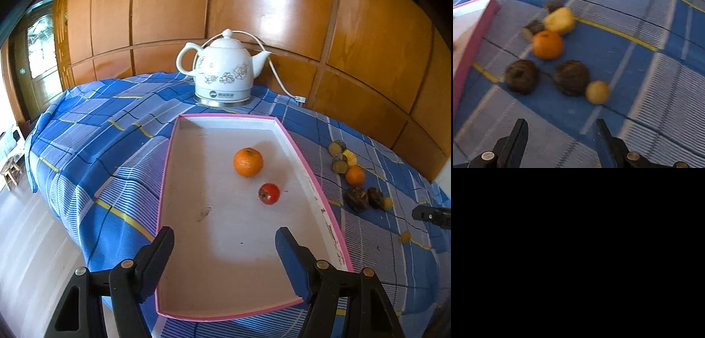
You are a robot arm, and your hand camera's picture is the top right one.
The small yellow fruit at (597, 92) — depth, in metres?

It's roughly 0.184 m from the lens.

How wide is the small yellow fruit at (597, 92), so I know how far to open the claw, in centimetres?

Looks like 2.6 cm.

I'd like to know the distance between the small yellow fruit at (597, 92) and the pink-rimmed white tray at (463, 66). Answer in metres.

Straight line: 0.203 m.

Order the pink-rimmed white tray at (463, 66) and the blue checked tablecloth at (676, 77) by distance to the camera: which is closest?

The nearer one is the blue checked tablecloth.

